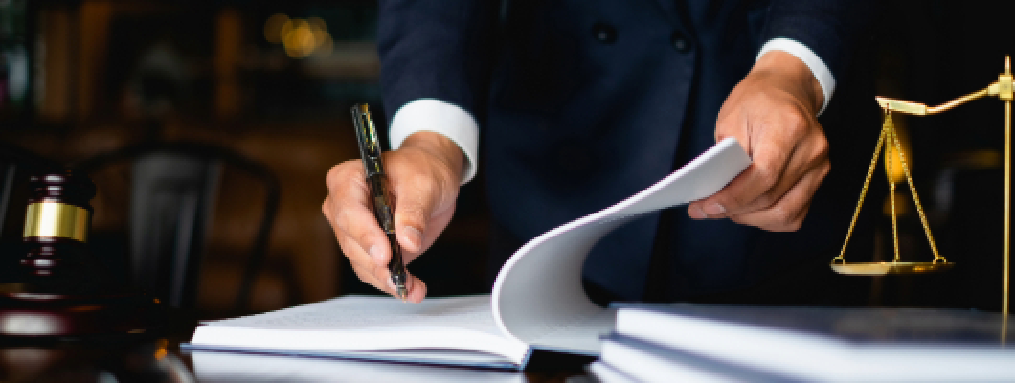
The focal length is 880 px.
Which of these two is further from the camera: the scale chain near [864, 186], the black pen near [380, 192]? The black pen.
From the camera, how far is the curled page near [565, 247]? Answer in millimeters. 561 millimeters.
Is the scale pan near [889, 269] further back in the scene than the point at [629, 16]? No.
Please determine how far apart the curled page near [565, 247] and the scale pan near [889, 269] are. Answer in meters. 0.191 meters.
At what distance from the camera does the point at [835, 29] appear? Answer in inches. 29.8 inches.
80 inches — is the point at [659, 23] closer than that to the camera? Yes.
